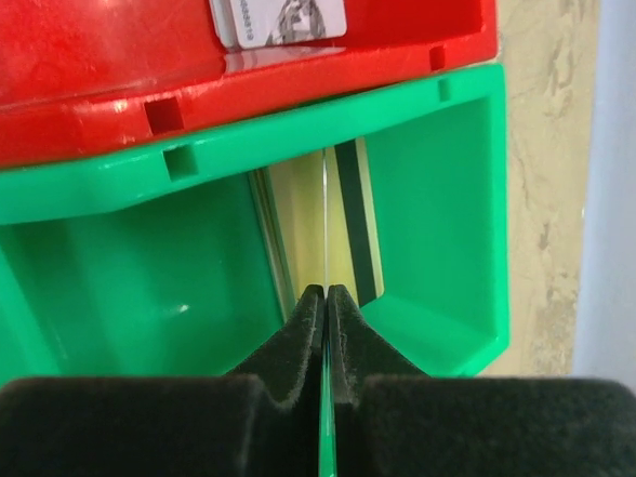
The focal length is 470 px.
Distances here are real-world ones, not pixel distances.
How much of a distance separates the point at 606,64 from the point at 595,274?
0.190 m

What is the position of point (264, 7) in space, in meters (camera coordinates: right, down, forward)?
(-0.020, -0.087, 0.178)

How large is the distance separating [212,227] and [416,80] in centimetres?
9.8

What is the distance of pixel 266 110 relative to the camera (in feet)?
0.370

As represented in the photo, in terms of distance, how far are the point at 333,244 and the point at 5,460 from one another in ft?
0.632

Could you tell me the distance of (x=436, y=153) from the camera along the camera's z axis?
7.47 inches

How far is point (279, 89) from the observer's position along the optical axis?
0.370 ft

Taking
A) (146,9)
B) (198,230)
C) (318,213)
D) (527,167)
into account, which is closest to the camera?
(146,9)

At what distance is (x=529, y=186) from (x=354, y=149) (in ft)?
0.617

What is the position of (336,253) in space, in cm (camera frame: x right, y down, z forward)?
(0.9, 0.7, 22.3)

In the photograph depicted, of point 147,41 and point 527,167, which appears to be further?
point 527,167

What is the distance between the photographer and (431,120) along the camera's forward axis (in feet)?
0.610

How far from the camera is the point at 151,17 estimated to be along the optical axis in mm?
163

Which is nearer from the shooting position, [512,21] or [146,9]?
[146,9]

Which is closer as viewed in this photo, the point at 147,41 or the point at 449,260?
the point at 147,41

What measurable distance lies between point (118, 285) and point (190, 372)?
0.050 metres

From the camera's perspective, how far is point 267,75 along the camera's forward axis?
11.0 cm

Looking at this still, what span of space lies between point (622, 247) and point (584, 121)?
13.1cm

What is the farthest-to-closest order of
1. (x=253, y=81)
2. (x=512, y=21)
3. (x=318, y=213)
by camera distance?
(x=512, y=21) > (x=318, y=213) > (x=253, y=81)

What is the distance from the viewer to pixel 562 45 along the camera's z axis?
33.8 centimetres

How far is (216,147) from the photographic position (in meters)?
0.103

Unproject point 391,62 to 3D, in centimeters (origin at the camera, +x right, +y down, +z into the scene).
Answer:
(2.1, -5.0, 13.4)

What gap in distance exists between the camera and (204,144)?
3.99 inches
